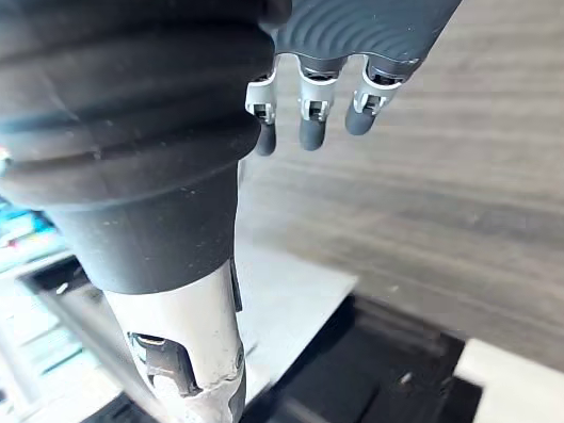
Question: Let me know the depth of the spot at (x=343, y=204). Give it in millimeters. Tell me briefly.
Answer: About 741 mm from the camera.

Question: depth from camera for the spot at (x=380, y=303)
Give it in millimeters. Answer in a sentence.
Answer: It's about 803 mm away.

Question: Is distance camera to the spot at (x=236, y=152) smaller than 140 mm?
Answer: Yes.

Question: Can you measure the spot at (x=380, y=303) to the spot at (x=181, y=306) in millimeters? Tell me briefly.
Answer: approx 803 mm

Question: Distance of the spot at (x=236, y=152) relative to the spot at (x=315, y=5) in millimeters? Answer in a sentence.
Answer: It comes to 42 mm.

